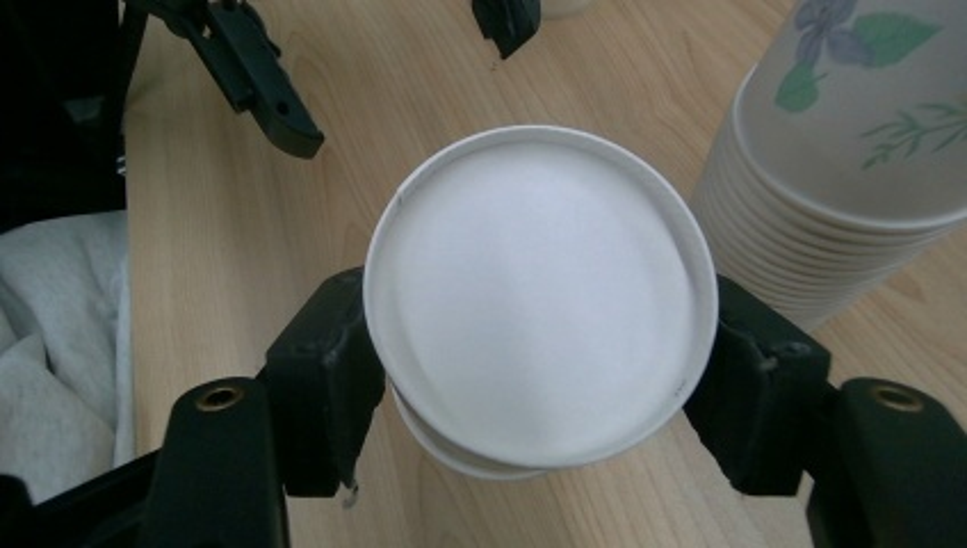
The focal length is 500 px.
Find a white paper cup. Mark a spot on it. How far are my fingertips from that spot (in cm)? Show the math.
Where the fingertips would meet: at (521, 302), depth ≈ 11.2 cm
White paper cup: at (541, 302), depth ≈ 7.7 cm
Ahead = object depth - fingertip depth = 7.7 - 11.2 = -3.5 cm
Right of the fingertips ≈ 0.0 cm
Down from the fingertips ≈ -0.2 cm
Distance = sqrt(ahead^2 + right^2 + down^2) = sqrt((-3.5)^2 + 0.0^2 + (-0.2)^2) = 3.5 cm
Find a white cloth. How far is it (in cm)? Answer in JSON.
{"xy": [64, 325], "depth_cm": 26.7}
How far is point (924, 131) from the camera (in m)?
0.11
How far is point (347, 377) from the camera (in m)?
0.07
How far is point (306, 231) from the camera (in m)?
0.27
